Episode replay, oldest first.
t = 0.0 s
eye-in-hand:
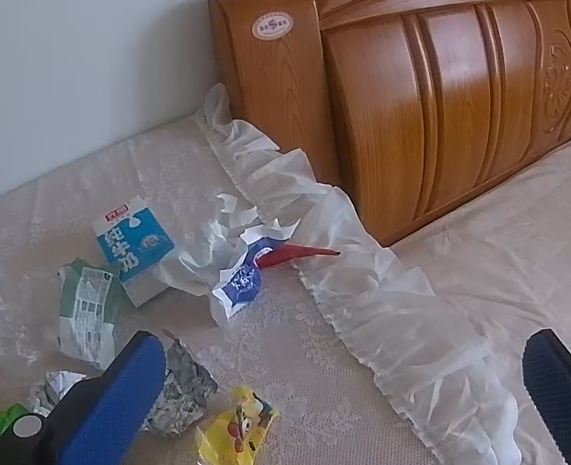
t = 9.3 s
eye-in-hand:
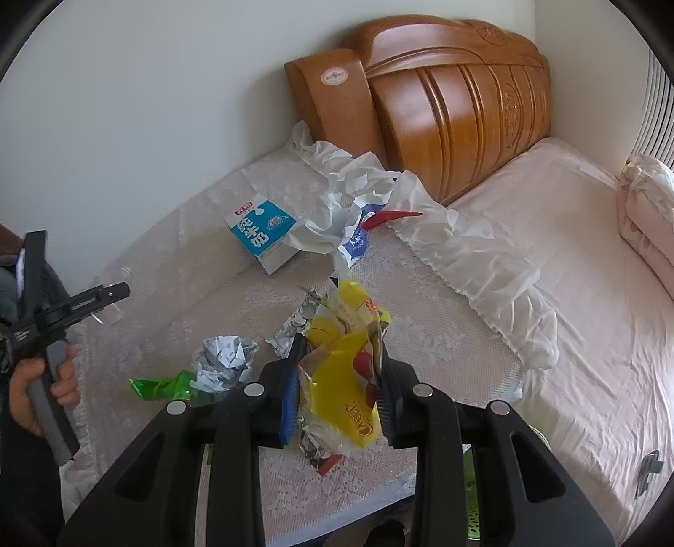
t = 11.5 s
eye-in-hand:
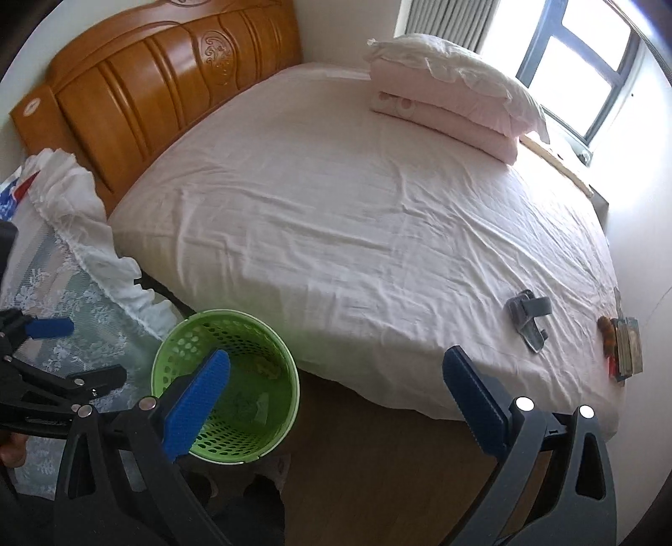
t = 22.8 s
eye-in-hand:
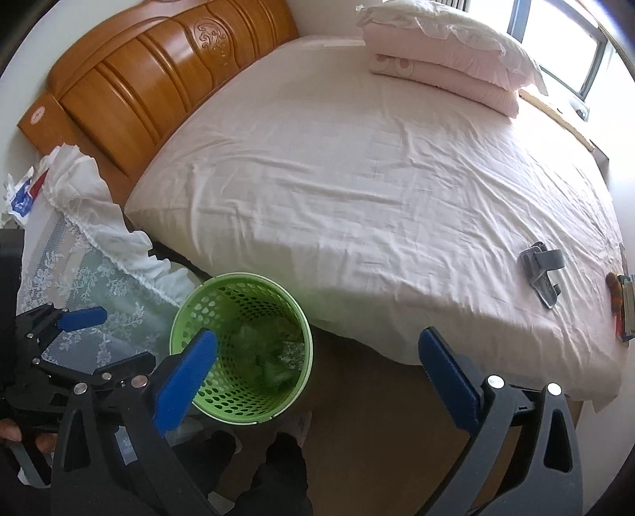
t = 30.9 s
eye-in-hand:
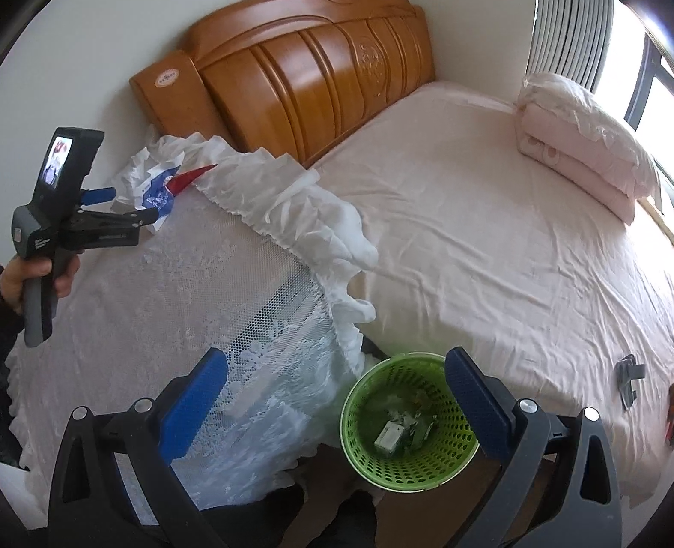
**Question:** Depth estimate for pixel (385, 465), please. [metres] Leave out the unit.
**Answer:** 0.465

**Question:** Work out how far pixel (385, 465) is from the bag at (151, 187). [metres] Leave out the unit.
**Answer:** 0.665

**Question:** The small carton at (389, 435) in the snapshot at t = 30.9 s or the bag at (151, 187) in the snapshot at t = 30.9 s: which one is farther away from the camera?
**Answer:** small carton

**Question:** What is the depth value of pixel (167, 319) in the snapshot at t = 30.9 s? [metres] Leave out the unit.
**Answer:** 0.224

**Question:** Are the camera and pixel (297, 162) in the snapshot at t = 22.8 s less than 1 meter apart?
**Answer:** Yes

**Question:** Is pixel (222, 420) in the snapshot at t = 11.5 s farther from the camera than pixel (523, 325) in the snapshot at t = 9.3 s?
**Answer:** Yes

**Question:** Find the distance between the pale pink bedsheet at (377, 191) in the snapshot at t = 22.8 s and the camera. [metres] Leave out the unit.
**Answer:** 0.505

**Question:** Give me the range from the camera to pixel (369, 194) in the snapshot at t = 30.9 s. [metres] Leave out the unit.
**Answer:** 0.701

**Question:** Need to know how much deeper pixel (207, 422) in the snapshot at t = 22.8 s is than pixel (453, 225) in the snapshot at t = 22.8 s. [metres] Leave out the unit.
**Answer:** 0.181

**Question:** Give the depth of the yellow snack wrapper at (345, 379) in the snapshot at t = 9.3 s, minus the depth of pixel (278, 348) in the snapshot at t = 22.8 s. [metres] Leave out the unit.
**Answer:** -0.480

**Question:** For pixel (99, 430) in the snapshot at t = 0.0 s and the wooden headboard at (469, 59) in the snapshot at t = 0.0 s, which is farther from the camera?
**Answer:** wooden headboard at (469, 59) in the snapshot at t = 0.0 s

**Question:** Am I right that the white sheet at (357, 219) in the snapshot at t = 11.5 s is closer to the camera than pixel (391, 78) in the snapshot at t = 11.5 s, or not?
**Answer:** Yes

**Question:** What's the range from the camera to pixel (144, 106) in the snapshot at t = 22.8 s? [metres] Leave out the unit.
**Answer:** 0.523

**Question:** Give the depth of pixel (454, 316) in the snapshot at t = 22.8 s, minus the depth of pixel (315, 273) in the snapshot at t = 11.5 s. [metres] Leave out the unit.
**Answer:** -0.118

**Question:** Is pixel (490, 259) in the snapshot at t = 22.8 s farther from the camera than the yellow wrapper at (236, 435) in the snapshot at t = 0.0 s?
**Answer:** Yes

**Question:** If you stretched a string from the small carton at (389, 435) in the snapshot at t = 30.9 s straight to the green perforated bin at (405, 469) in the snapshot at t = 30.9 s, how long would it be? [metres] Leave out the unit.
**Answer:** 0.090

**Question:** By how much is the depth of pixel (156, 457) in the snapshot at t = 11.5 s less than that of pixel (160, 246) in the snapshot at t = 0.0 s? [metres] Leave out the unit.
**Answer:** 0.350

